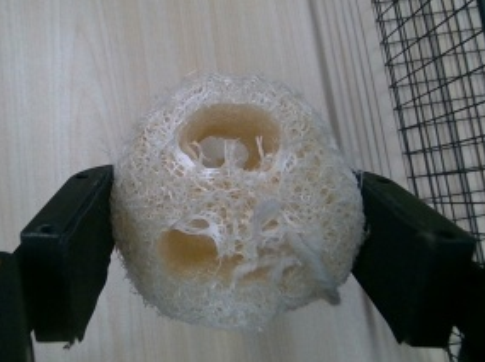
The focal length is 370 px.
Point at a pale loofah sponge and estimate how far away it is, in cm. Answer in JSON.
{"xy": [239, 209], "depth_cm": 7.8}
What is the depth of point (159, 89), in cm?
21.7
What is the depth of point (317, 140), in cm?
8.1
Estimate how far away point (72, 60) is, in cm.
22.1
